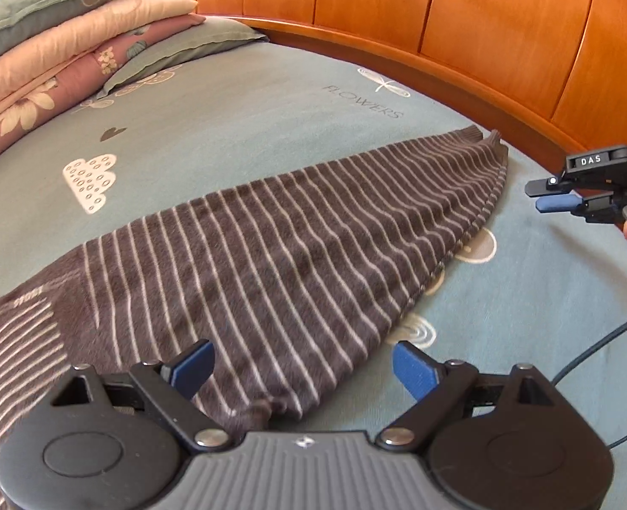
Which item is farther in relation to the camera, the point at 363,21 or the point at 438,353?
the point at 363,21

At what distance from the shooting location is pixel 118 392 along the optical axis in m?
0.078

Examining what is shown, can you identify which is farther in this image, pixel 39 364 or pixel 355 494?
pixel 39 364

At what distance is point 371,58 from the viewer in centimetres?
53.7

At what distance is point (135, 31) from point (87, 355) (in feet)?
2.238

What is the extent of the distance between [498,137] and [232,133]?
0.369 metres

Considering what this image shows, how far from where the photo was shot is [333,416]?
179 millimetres

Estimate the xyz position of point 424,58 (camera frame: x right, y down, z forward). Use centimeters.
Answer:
(20.3, -35.9, 47.0)

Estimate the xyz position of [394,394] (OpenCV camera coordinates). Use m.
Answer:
(0.054, 0.092, 0.190)

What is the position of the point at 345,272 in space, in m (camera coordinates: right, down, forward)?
(0.025, 0.014, 0.248)

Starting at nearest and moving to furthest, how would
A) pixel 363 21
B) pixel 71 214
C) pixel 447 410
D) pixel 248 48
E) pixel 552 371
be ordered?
pixel 447 410 → pixel 552 371 → pixel 71 214 → pixel 363 21 → pixel 248 48

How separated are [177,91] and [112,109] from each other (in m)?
0.123

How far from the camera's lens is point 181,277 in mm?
230

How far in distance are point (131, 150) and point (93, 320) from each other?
24.0cm

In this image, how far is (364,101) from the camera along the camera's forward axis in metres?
0.454

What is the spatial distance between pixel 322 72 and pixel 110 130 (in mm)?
386

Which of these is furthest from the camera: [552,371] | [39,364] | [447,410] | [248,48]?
[248,48]

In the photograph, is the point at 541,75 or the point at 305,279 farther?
the point at 541,75

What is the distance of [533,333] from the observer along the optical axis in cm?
22.2

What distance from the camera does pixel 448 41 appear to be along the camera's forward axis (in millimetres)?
422

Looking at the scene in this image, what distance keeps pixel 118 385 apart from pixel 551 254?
0.387m

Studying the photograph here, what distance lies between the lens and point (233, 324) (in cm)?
21.2

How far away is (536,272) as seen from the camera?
264mm
